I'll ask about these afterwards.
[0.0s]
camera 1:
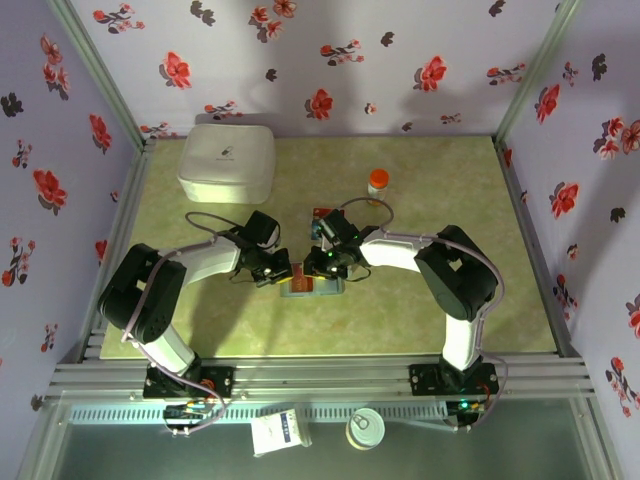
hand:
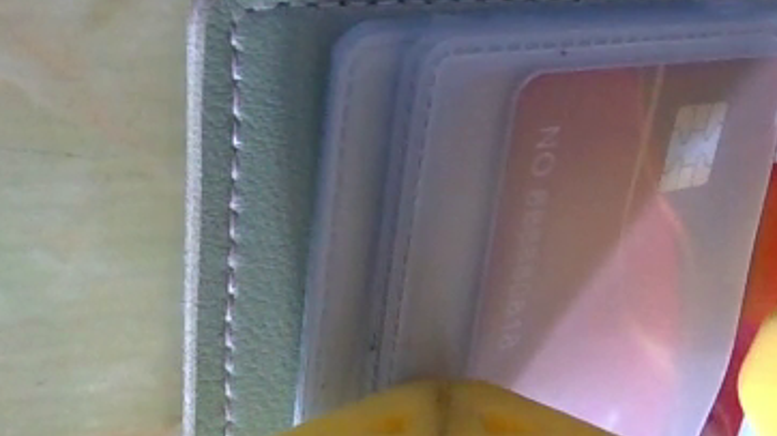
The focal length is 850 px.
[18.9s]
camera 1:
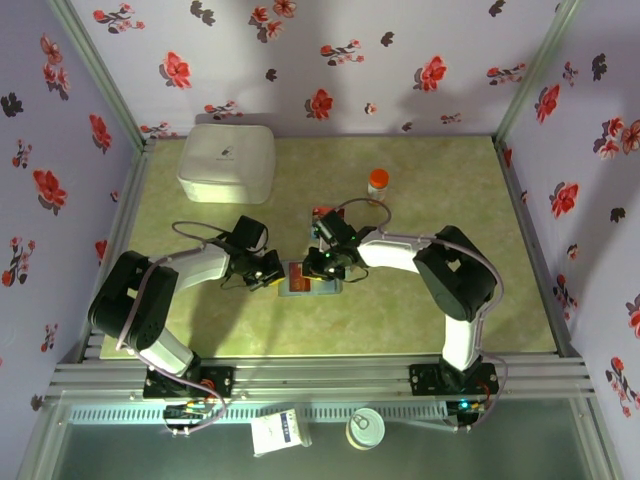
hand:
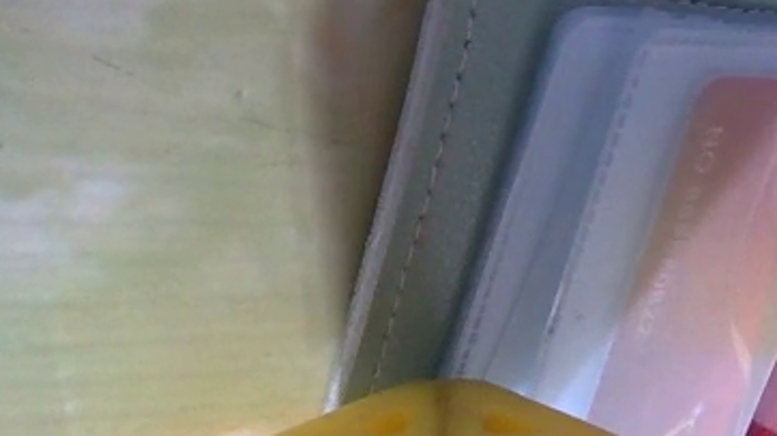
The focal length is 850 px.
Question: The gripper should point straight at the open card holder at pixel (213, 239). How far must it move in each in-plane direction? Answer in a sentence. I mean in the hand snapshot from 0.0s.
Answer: To point right at the open card holder at pixel (213, 239), I need to shift 2.2 centimeters left and 2.2 centimeters up.

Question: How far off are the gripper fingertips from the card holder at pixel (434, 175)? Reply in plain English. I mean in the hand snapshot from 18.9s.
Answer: Straight-line range from the fingertips to the card holder at pixel (434, 175): 2.6 centimeters.

